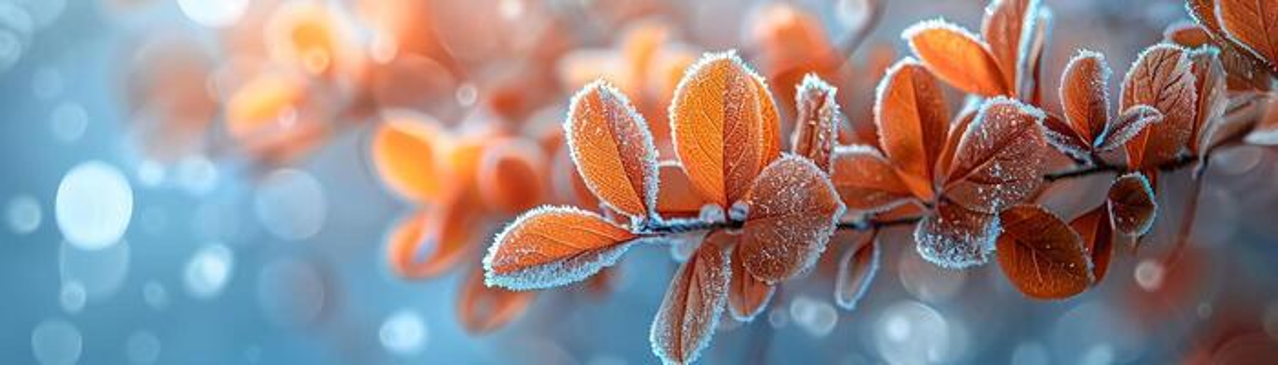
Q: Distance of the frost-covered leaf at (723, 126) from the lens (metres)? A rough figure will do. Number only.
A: 0.26
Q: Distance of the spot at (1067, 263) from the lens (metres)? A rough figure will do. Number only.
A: 0.26
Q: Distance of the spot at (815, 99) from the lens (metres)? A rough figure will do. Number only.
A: 0.27
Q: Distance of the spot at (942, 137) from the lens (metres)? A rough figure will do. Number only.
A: 0.28
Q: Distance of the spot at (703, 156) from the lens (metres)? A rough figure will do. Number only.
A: 0.26
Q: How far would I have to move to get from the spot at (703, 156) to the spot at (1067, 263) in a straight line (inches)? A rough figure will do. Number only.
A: 2
